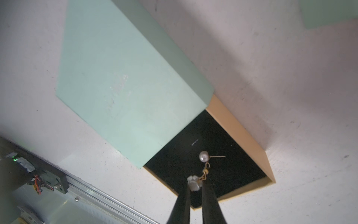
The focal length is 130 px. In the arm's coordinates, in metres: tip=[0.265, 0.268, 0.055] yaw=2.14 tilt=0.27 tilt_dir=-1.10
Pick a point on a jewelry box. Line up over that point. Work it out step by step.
Jewelry box: at (126, 77)
Going straight down, the gripper lands at: (196, 156)
Offset right in the picture ≈ -0.044 m
Offset up in the picture ≈ 0.072 m
Picture right, in the arm's axes = (cos(yaw), sin(yaw)) = (cos(2.14), sin(2.14)) = (-0.539, 0.842)
Picture up, in the arm's axes = (-sin(yaw), cos(yaw)) = (-0.842, -0.539)
Move = offset right × picture right + offset up × picture up = -0.044 × (-0.539, 0.842) + 0.072 × (-0.842, -0.539) = (-0.037, -0.076) m
Target = tip + move = (0.265, 0.268) + (-0.037, -0.076) = (0.228, 0.192) m
Length of the move = √((-0.037)² + (-0.076)²) = 0.085 m
Already lined up (within 0.02 m)? 0.085 ≥ 0.02, so no
